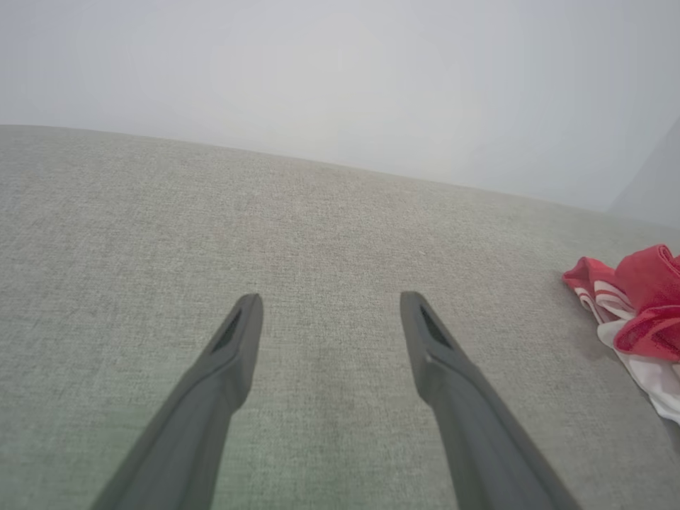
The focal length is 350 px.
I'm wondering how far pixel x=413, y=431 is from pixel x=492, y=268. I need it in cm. 14.6
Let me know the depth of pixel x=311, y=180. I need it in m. 0.324
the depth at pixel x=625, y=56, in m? 0.506
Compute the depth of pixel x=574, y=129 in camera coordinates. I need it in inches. 22.8
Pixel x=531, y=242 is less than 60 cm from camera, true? Yes
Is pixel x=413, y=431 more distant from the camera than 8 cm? Yes
